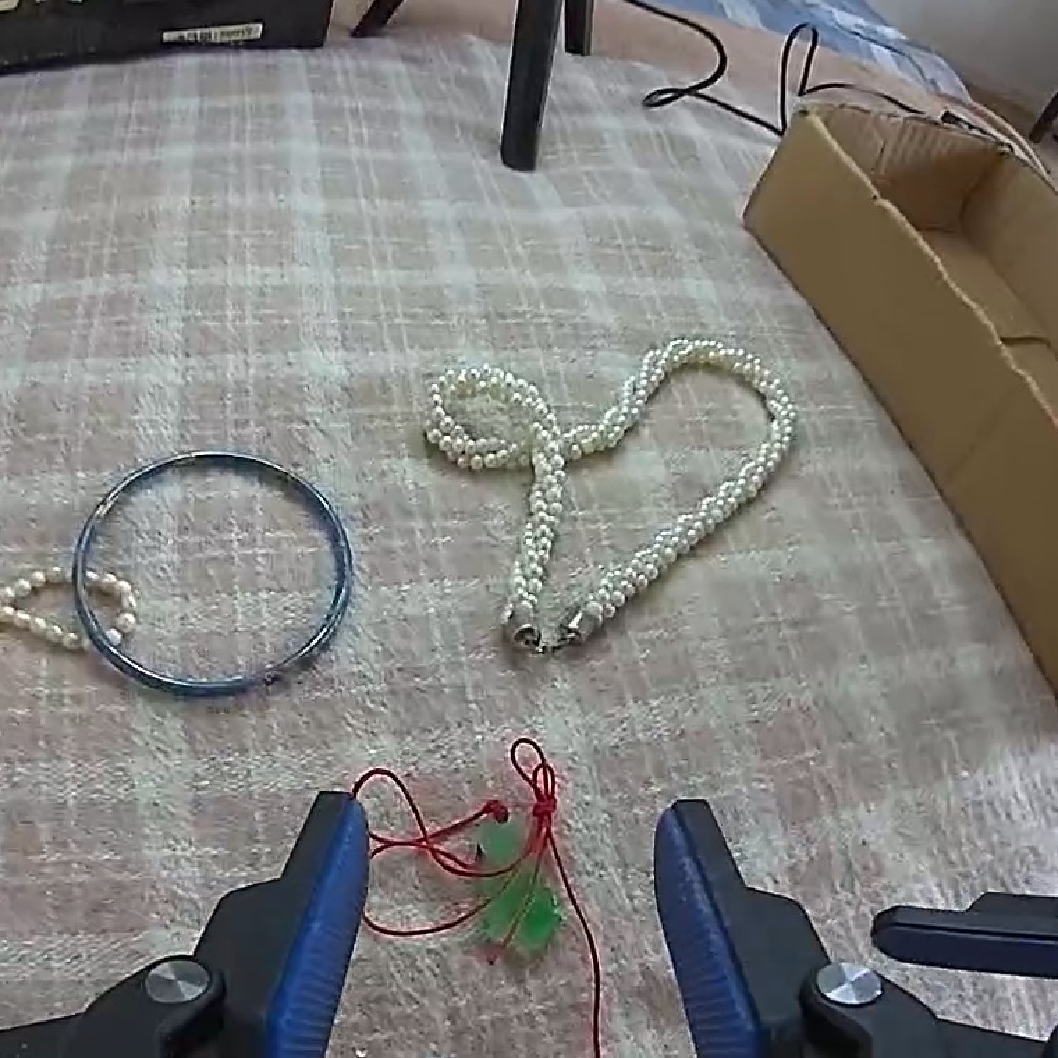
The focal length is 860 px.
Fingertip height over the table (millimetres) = 57
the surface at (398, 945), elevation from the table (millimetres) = 0
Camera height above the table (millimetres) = 184
